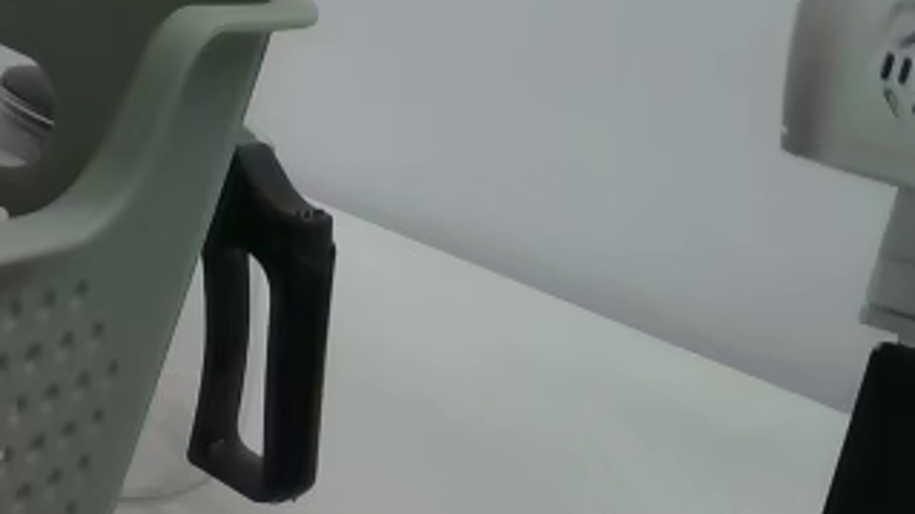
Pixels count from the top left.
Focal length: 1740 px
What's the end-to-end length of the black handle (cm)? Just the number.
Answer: 10.5
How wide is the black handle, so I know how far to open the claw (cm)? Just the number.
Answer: 3.9
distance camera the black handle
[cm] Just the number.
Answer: 51.9
